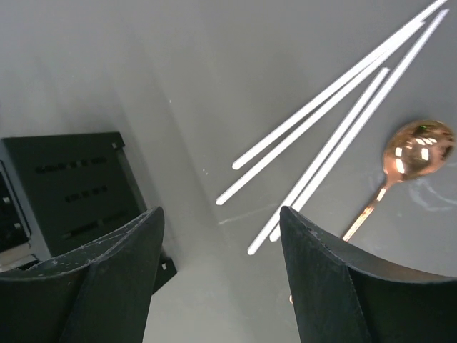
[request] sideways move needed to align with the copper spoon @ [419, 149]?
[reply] 0.14 metres right
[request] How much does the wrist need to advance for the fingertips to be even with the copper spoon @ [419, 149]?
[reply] 0.06 metres
